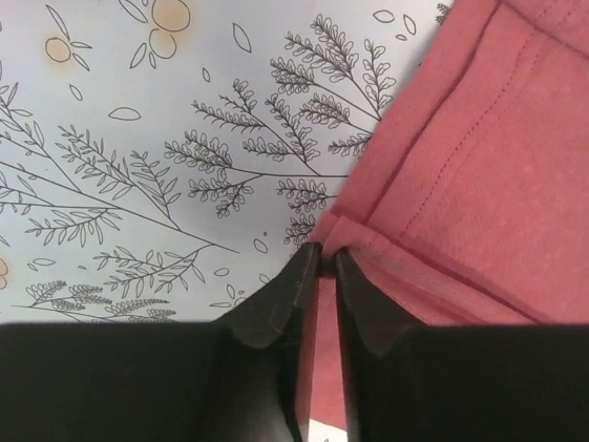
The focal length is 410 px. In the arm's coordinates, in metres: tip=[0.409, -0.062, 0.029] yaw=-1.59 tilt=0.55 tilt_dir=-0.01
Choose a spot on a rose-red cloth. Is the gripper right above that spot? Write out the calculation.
Rose-red cloth: at (505, 198)
Spot straight below the gripper: (324, 252)
Offset right in the image ≈ 0.066 m
Offset up in the image ≈ 0.020 m
Image right, in the arm's axes = (cos(yaw), sin(yaw)) = (cos(-1.59), sin(-1.59)) = (-0.019, -1.000)
Image up, in the arm's axes = (-sin(yaw), cos(yaw)) = (1.000, -0.019)
Move = offset right * image right + offset up * image up = 0.066 * (-0.019, -1.000) + 0.020 * (1.000, -0.019) = (0.019, -0.066) m
Goal = tip + move = (0.409, -0.062) + (0.019, -0.066) = (0.428, -0.128) m
Distance to move = sqrt(0.019^2 + (-0.066)^2) = 0.069 m
Lined up (within 0.02 m)? 0.069 >= 0.02, so no
